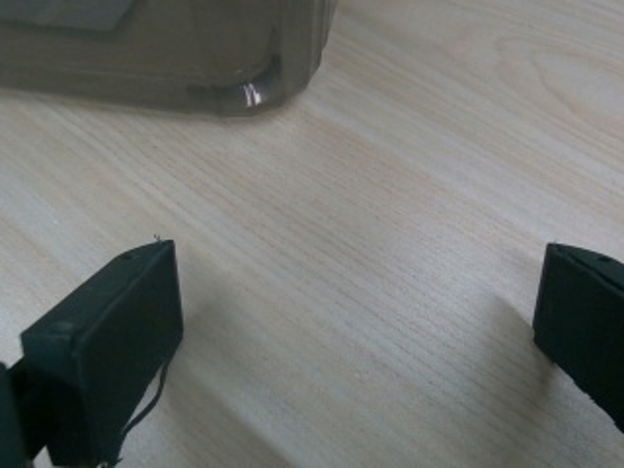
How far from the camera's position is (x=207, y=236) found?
11.4cm

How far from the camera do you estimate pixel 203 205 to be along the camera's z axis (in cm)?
11.9

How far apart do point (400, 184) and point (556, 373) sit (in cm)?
6.2

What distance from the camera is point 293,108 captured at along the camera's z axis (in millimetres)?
136

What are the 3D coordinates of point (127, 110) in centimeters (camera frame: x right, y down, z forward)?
(-5.9, -3.9, 13.5)

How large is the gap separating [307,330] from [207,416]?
0.029 m

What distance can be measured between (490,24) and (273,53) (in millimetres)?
82

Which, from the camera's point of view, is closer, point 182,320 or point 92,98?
point 182,320

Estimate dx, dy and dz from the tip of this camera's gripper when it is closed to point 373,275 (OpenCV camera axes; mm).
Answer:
(4, 4, -4)

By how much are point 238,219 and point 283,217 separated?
0.48 inches

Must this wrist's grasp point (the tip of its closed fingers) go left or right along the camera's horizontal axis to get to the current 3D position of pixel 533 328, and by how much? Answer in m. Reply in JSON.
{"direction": "right", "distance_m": 0.043}

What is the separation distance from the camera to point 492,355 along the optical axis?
0.323ft

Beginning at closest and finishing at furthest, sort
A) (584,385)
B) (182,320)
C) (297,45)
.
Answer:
(584,385)
(182,320)
(297,45)

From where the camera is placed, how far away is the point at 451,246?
112mm

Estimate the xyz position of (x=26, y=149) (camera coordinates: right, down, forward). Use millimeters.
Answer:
(-86, -26, 128)

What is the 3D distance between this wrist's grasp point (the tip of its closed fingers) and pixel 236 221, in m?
0.033

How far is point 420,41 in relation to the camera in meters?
0.151

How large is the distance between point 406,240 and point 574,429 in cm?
5.7

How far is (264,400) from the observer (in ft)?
0.310

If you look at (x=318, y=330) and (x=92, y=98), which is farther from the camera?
(x=92, y=98)

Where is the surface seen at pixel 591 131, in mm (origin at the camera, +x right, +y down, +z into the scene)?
(88, -32, 131)

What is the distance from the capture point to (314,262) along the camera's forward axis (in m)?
0.110

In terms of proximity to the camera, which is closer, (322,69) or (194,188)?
(194,188)

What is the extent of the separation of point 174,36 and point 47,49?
0.044 meters

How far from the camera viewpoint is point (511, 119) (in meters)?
0.133

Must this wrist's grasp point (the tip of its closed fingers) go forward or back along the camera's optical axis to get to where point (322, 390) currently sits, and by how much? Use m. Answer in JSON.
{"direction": "back", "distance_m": 0.017}

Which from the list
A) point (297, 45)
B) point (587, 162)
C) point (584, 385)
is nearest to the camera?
point (584, 385)
